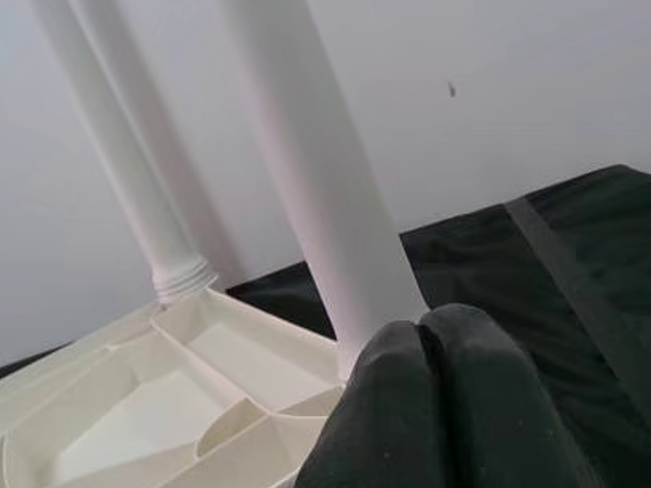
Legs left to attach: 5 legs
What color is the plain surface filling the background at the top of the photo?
White or pale grey
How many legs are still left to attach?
There are 5 legs left to attach.
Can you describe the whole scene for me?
Two white tubes stand up from a cream plastic piece with molded ribs. Dark gripper fingers reach in from the bottom edge, close to the nearer tube. Behind them are a black sheet-like material with a grey stripe and a pale plain surface.
What depth does the camera see the point at (x=206, y=133) at (metres)? Answer in JSON.
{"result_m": 0.557}
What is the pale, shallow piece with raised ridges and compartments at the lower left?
It is a cream-colored plastic panel with molded ribs and tubes attached to it.
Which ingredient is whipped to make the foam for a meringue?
Egg whites
